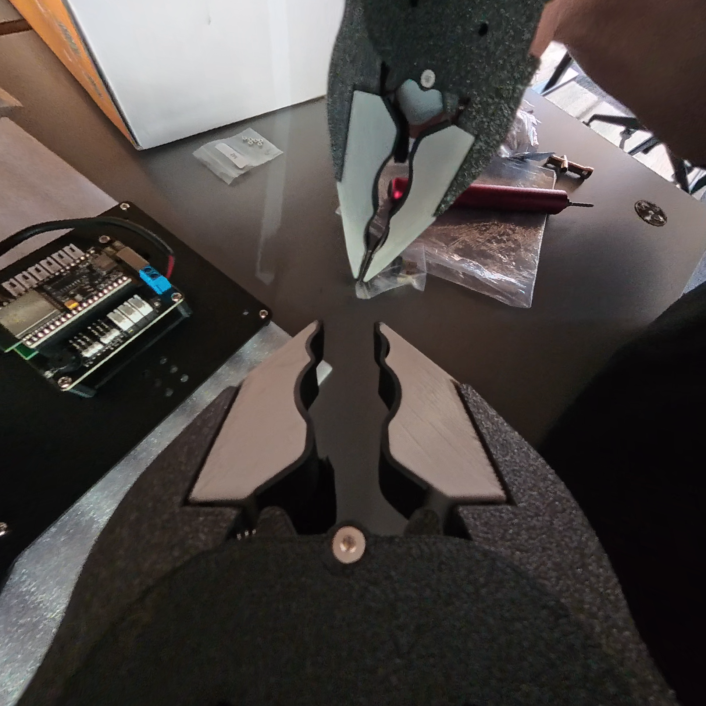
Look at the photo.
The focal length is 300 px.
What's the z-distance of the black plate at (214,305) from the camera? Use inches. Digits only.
7.1

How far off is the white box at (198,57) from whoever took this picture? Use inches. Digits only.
8.3

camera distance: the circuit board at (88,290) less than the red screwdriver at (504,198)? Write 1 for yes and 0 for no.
1

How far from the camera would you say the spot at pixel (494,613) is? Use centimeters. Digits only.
4.4

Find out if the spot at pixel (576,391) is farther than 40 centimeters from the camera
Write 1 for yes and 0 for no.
0

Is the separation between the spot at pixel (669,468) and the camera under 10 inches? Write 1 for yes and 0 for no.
1

